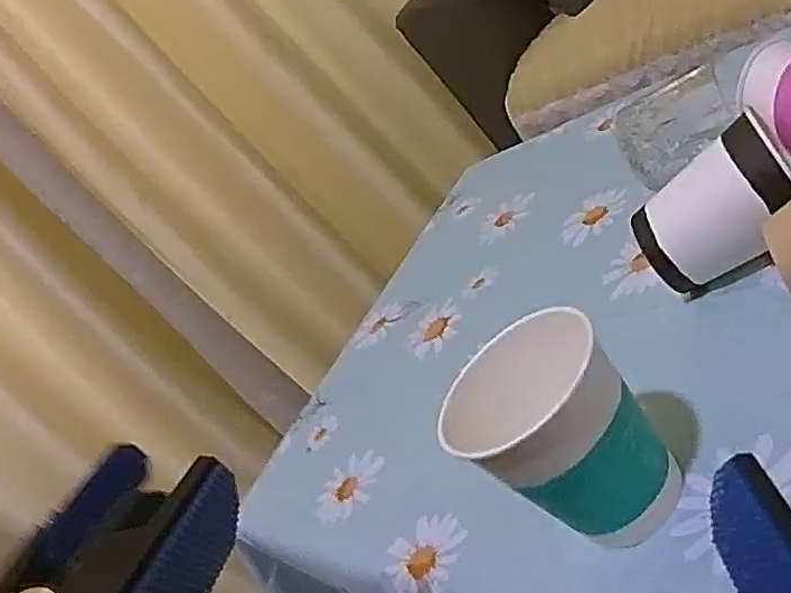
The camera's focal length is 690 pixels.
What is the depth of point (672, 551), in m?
0.259
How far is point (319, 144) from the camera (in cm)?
119.3
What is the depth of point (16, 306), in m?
0.828
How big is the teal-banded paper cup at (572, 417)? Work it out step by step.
Real size ~ 10.5 cm
Edge pixels: (473, 357), (680, 483)
Size in the image = sqrt((680 - 473)**2 + (483 - 357)**2) = 242 px
